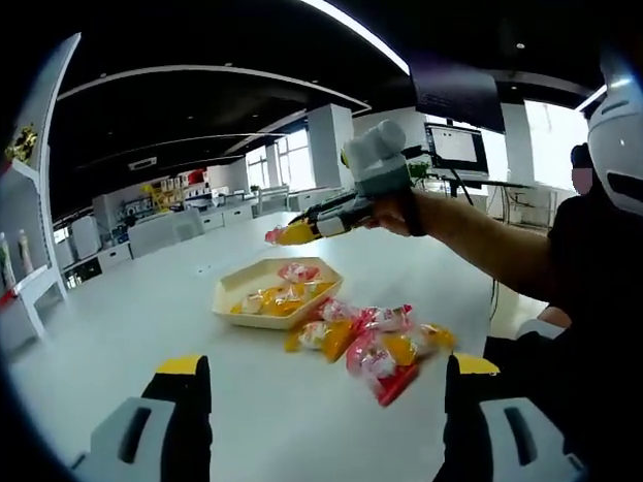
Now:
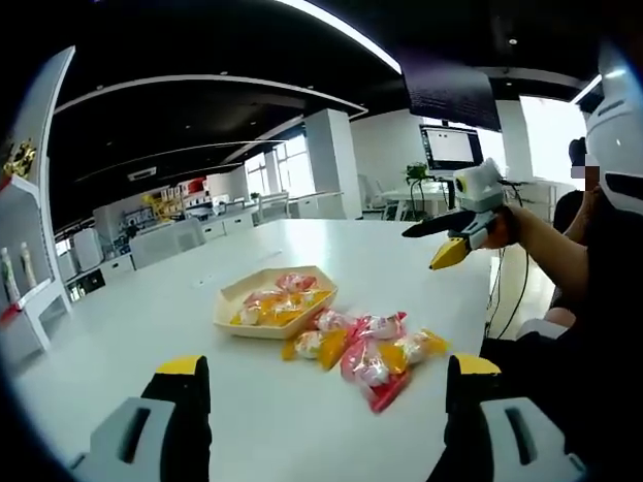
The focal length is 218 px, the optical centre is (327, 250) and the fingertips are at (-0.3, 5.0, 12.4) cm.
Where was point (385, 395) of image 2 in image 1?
[392, 388]
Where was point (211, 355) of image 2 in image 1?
[211, 347]
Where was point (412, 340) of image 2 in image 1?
[418, 332]
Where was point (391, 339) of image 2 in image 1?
[397, 331]
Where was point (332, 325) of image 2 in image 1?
[337, 316]
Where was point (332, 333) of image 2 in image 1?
[337, 324]
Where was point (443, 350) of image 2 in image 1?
[450, 343]
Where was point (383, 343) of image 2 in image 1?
[389, 336]
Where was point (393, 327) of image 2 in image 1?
[399, 320]
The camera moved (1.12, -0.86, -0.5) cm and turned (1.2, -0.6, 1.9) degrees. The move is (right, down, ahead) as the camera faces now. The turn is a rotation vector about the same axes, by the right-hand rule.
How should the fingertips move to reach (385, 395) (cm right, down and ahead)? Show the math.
In image 1: (392, 388)
Lens distortion: too large to triangulate
Depth ~ 15.9 cm
Right of the camera ~ 5.2 cm
Down from the camera ~ 13.0 cm
Offset = (right, down, depth) - fingertips = (5.2, 13.0, 15.9) - (-0.3, 5.0, 12.4) = (5.5, 8.0, 3.5) cm
Is that point where the fingertips would close? no
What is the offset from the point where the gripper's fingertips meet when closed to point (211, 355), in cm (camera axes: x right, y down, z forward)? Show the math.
In image 1: (211, 347)
Lens distortion: too large to triangulate
Depth ~ 24.5 cm
Right of the camera ~ -16.2 cm
Down from the camera ~ 14.5 cm
Offset = (right, down, depth) - fingertips = (-16.2, 14.5, 24.5) - (-0.3, 5.0, 12.4) = (-15.9, 9.5, 12.1) cm
Is that point where the fingertips would close? no
